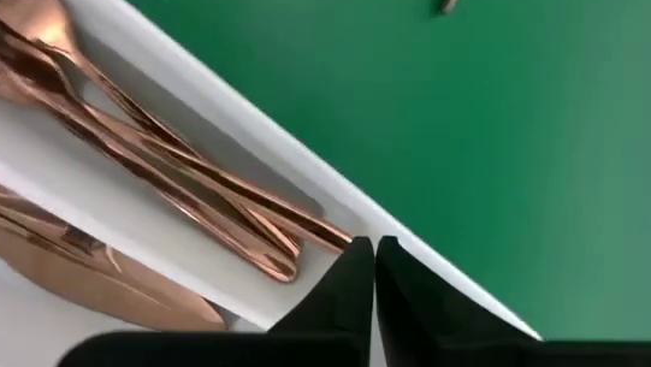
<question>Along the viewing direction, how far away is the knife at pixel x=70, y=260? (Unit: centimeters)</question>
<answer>15.3 centimeters</answer>
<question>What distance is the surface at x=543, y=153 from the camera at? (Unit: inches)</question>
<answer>8.4 inches</answer>
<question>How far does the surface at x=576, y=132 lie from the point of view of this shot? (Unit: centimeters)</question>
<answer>21.6 centimeters</answer>
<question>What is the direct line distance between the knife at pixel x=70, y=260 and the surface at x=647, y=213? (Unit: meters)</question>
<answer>0.335 meters</answer>
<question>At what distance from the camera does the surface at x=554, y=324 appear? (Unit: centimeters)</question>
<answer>26.3 centimeters</answer>
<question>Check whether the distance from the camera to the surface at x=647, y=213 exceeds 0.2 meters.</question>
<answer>Yes</answer>
